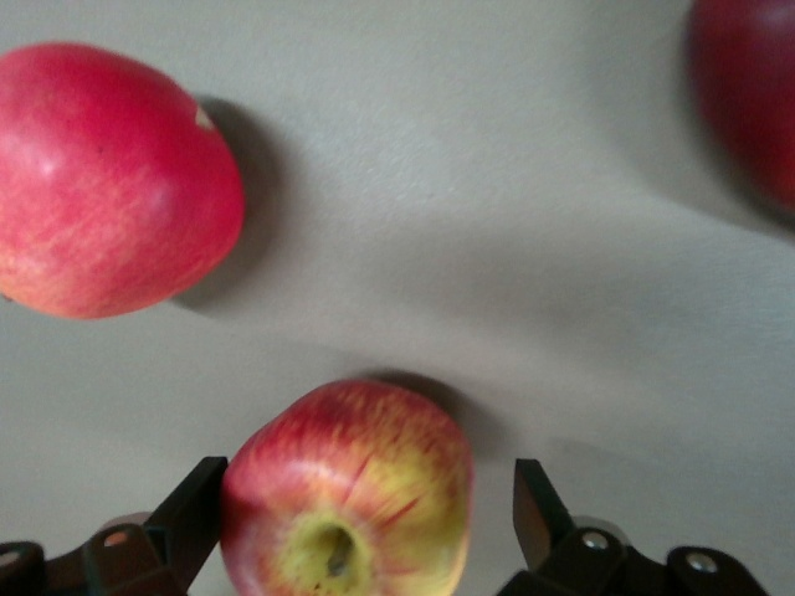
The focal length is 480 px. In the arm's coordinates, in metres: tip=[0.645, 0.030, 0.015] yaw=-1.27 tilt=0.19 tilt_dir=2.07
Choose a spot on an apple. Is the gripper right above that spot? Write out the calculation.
Apple: pixel (345, 493)
Where the gripper would land: (371, 485)
Error right in the image ≈ 0.006 m, after correcting for the viewing angle (in raw pixels, the point is left of the landing spot)
Error up in the image ≈ 0.021 m
Image right, in the arm's axes = (cos(yaw), sin(yaw)) = (cos(-1.27), sin(-1.27)) = (0.296, -0.955)
Image up, in the arm's axes = (-sin(yaw), cos(yaw)) = (0.955, 0.296)
Move = error right × image right + error up × image up = 0.006 × (0.296, -0.955) + 0.021 × (0.955, 0.296) = (0.022, 0.000) m
Target = tip + move = (0.645, 0.030) + (0.022, 0.000) = (0.667, 0.030) m
Length of the move = √(0.022² + 0.000²) = 0.022 m
Lined up (within 0.02 m)? 0.022 ≥ 0.02, so no
